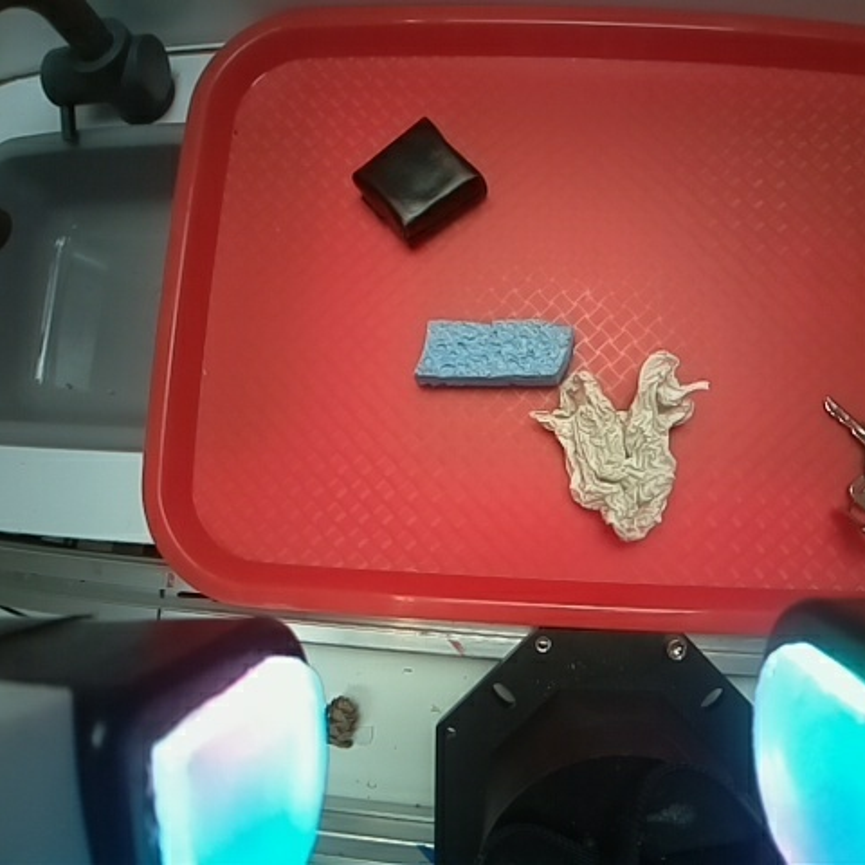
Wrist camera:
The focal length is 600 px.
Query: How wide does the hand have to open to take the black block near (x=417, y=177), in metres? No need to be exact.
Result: Just about 0.05 m.
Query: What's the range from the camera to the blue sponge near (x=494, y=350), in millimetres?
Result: It's about 272 mm away.
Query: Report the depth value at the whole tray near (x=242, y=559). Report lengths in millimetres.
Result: The depth is 283 mm.
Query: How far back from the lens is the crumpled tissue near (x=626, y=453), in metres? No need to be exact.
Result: Its depth is about 0.26 m.
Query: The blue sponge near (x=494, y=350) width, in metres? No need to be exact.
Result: Around 0.03 m across.
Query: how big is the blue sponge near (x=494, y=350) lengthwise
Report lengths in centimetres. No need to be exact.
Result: Approximately 7 cm.
